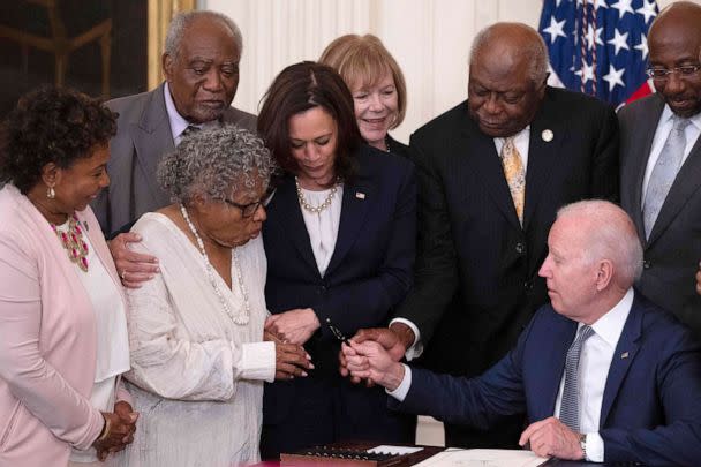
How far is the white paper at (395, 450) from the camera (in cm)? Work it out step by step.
Endpoints: (369, 449), (418, 452)
Actual size ≈ 14.6 cm
Apparent size = √((418 - 369)² + (452 - 449)²) = 49 px
Focal length ≈ 1250 px
Depth = focal length · actual size / apparent size = 1250 · 14.6 / 49 = 372.4 cm
